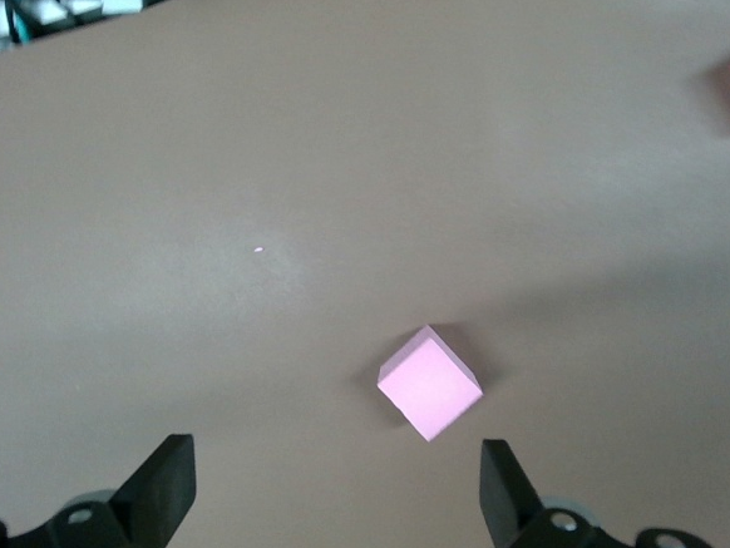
<question>What's the range from the camera to the spot at [161, 75] in metres?</question>
<answer>0.458</answer>
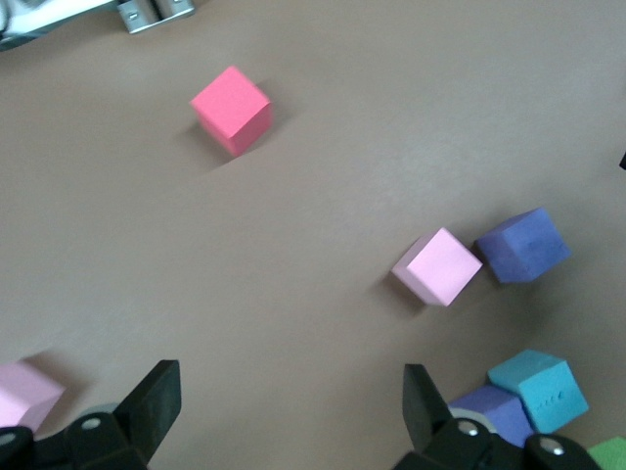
<question>What's the range from the camera to the spot at [2, 317] in metres?</question>
<answer>0.416</answer>
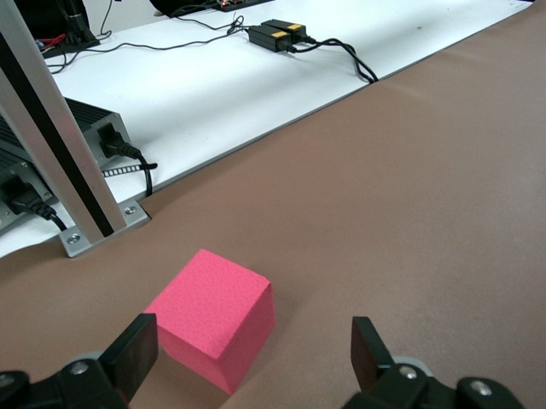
<question>What's the range from the camera to the spot at [497, 349] in metres?</question>
<answer>0.236</answer>
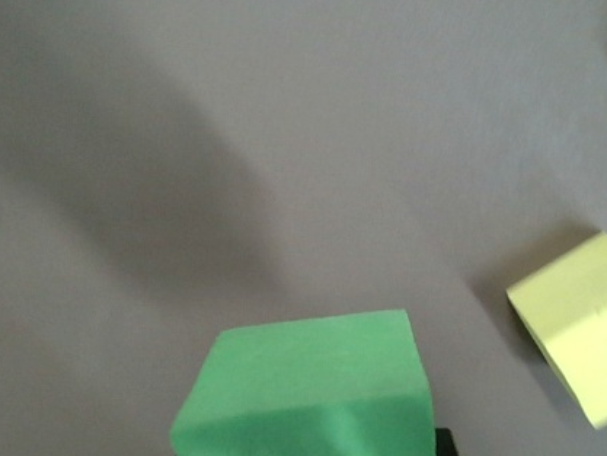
<question>What's the range from the camera to the spot at [16, 10] in metres?</question>
<answer>0.270</answer>
